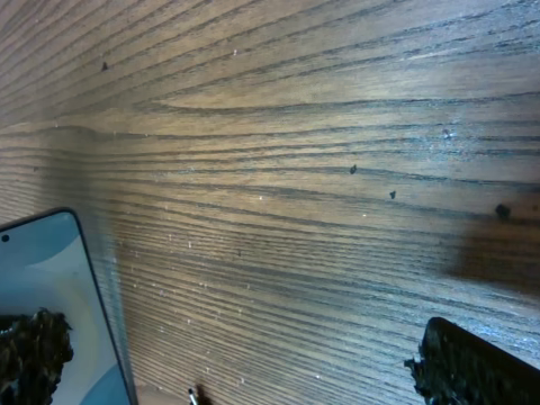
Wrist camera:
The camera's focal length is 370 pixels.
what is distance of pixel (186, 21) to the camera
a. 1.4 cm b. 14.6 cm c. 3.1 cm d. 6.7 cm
b. 14.6 cm

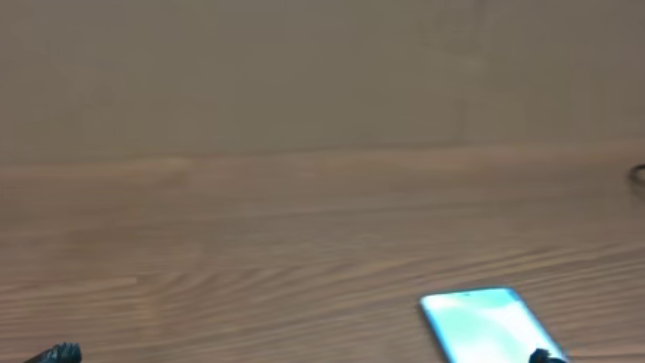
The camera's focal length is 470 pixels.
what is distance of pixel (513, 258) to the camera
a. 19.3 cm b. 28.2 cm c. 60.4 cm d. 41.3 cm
d. 41.3 cm

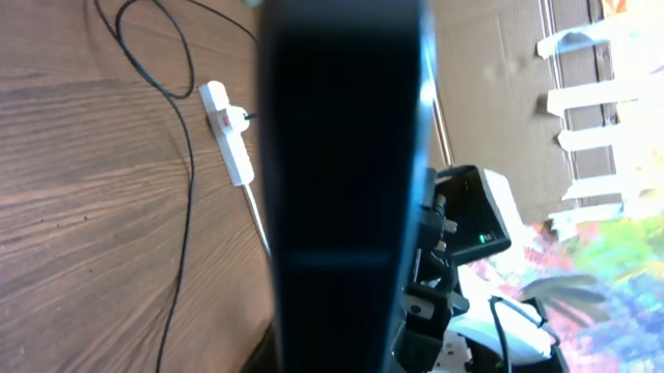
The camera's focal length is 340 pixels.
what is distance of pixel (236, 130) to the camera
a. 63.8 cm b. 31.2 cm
a. 63.8 cm

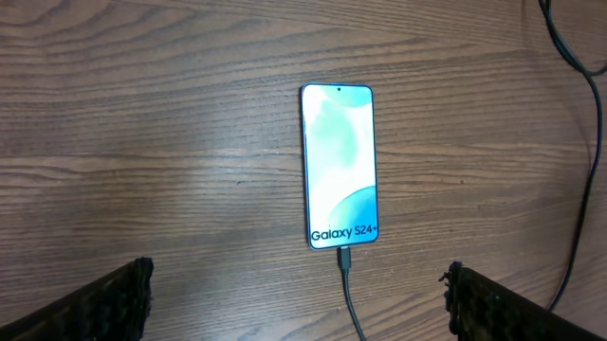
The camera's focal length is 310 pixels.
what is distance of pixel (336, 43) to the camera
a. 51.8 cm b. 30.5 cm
b. 30.5 cm

